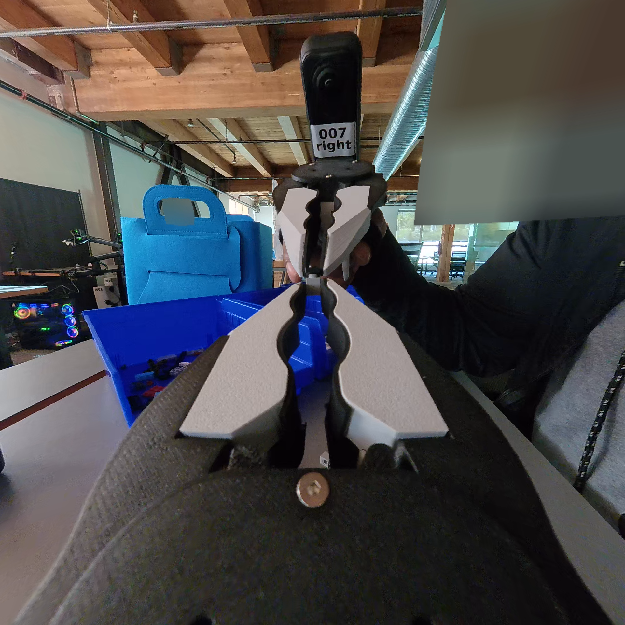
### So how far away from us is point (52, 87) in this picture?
The camera is 3.48 m from point (52, 87).

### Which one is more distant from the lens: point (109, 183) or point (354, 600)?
That would be point (109, 183).

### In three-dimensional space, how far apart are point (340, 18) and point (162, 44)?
That's roughly 2.26 m.

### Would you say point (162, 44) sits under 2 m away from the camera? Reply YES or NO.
NO.

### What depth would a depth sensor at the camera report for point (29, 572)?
Roughly 0.16 m.

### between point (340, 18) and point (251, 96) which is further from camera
That's point (251, 96).

